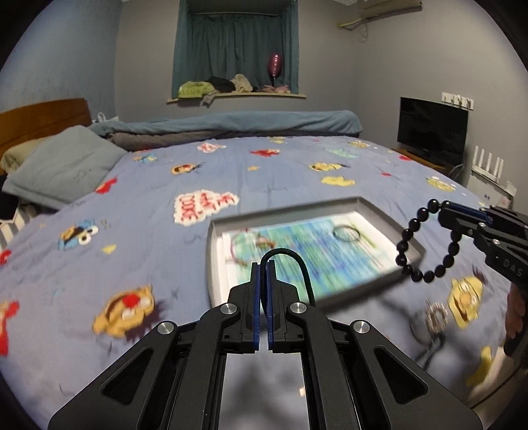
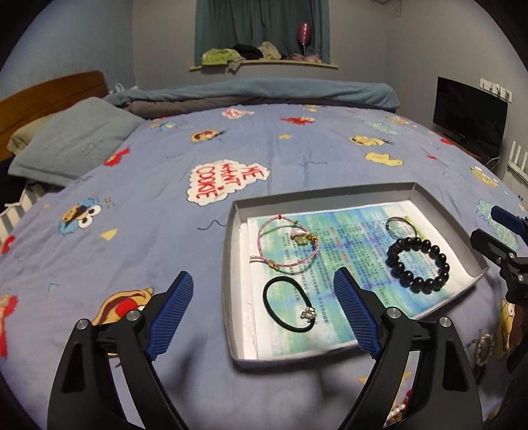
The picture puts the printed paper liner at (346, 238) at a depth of twenty-three centimetres.
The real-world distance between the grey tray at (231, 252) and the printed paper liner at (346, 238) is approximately fourteen centimetres.
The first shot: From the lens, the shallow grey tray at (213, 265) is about twenty-six centimetres away.
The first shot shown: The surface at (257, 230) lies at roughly thirty-five centimetres from the camera.
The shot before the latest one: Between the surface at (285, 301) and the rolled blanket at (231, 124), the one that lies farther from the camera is the rolled blanket at (231, 124).
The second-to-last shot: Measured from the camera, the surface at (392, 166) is seventy centimetres away.
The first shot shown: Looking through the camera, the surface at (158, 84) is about one hundred sixty-eight centimetres away.
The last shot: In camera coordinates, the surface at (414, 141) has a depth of fifty-five centimetres.
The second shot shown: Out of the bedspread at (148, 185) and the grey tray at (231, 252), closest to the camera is the grey tray.
